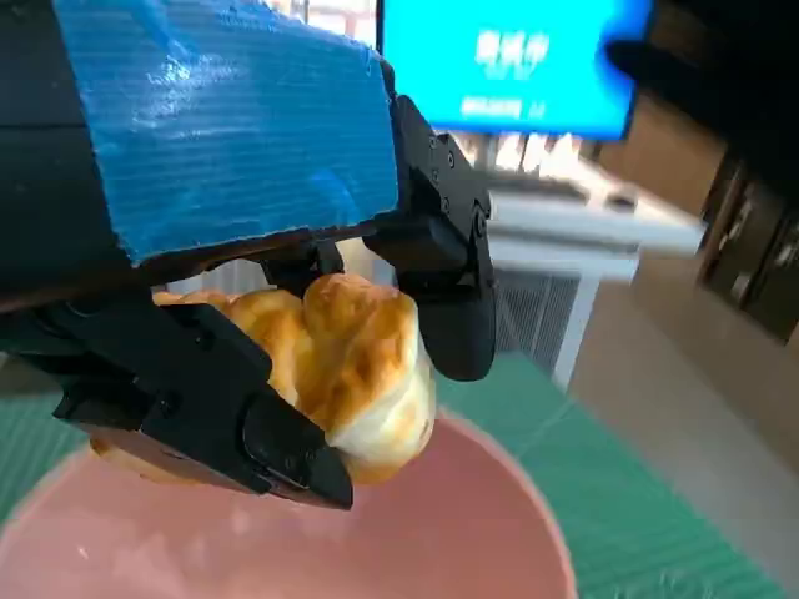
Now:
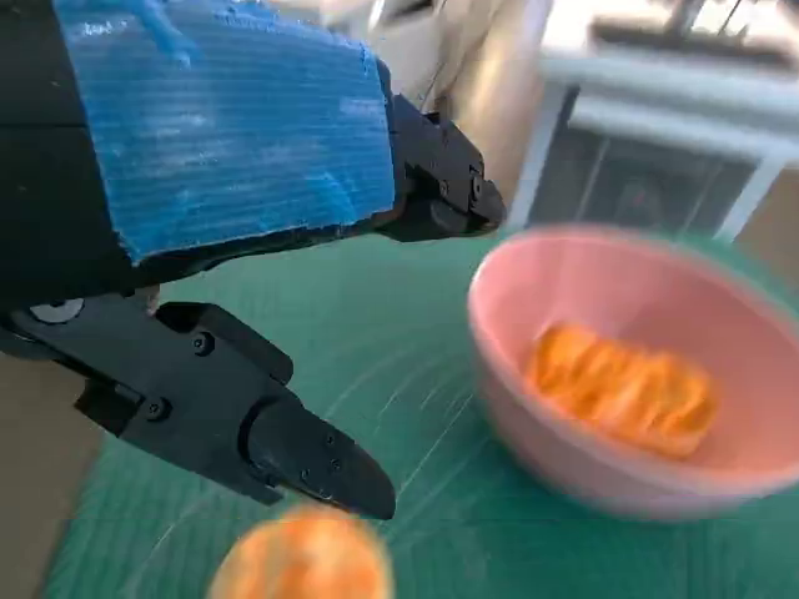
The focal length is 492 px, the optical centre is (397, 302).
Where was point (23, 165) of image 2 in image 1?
on the gripper
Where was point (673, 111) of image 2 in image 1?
[492, 238]
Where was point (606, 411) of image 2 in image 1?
out of view
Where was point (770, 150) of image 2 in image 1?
[584, 267]
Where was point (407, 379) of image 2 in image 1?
out of view
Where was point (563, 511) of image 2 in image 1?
out of view
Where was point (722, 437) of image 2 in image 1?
out of view
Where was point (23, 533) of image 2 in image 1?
out of view
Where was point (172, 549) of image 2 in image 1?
out of view
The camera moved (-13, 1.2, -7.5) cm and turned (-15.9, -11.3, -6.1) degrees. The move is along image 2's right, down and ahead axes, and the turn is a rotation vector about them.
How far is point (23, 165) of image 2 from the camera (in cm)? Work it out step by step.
Match in image 1: it moves with the camera, so can't triangulate
Estimated depth ≈ 5.2 cm
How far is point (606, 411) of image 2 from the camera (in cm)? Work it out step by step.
Match in image 1: out of view, so can't triangulate
Estimated depth ≈ 27.4 cm
